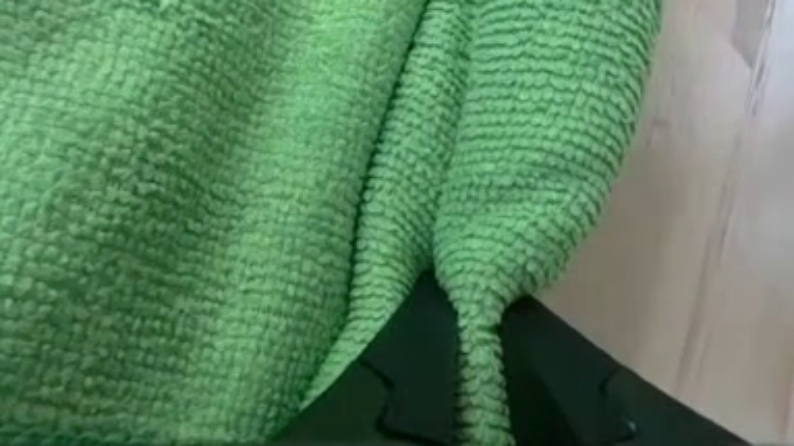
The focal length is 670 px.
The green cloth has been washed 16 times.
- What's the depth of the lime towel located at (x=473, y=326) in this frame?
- approximately 3.5 in
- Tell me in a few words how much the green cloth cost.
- Can't tell from the photo.
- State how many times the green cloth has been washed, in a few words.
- 16 times.
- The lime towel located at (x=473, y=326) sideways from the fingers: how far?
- left: 0.1 in
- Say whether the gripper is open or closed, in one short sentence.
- The gripper is closed, pinching some fabric between its jaws.
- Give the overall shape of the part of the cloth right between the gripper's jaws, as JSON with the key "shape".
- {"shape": "narrow strip"}
